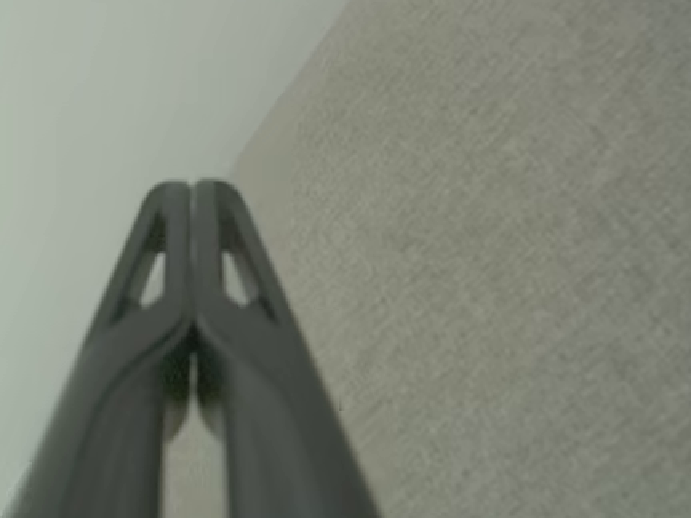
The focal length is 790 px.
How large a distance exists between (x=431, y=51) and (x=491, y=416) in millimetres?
155

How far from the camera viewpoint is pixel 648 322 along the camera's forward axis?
200 mm

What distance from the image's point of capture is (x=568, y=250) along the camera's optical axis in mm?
225

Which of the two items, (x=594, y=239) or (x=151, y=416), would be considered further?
(x=594, y=239)

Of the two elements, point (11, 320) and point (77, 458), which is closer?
point (77, 458)

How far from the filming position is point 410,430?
252 mm

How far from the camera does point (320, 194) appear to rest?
0.35 metres

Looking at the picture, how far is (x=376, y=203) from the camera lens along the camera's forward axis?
311mm

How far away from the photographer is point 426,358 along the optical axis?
0.26 meters

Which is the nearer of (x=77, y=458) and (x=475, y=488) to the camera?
(x=77, y=458)

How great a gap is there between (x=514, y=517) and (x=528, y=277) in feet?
0.20

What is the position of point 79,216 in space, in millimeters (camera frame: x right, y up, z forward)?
(-249, 38, 712)

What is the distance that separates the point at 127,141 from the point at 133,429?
2.085 feet

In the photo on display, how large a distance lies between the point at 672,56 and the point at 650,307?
2.66 inches

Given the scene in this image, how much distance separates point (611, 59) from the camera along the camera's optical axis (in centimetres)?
23.6

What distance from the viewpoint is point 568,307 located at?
0.22 m

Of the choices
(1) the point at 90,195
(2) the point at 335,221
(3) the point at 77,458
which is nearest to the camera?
(3) the point at 77,458

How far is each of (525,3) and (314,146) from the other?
0.434ft

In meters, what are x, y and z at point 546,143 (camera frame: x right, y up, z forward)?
(0.058, 0.035, 0.245)

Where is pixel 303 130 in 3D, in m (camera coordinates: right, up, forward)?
(-0.021, 0.066, 0.400)

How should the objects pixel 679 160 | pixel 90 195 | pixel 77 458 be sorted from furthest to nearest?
pixel 90 195
pixel 679 160
pixel 77 458

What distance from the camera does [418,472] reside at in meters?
0.24

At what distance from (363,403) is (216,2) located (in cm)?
43.0
